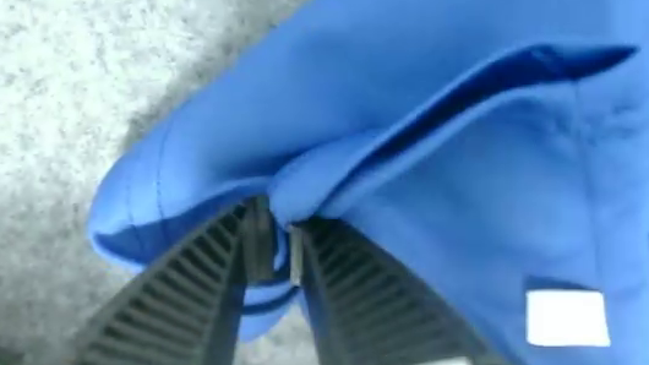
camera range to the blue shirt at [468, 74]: 12 cm.
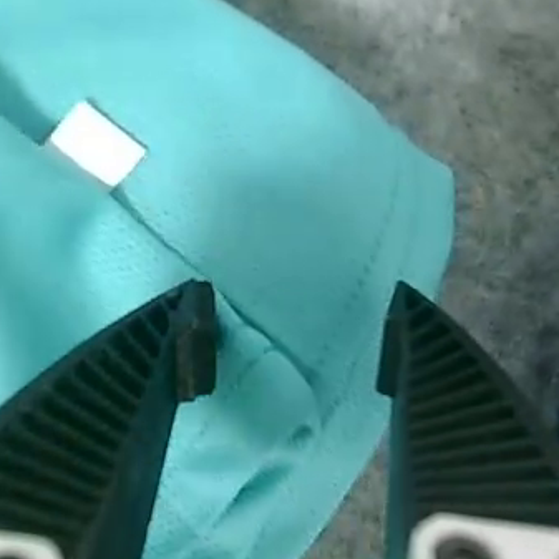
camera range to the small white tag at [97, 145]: 12 cm.
